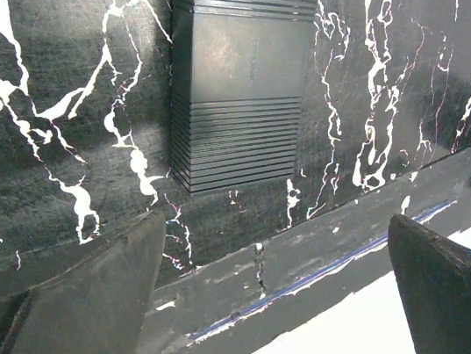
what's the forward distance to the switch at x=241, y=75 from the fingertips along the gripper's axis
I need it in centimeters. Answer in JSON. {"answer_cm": 7.1}
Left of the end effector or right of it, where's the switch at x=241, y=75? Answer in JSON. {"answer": "left"}
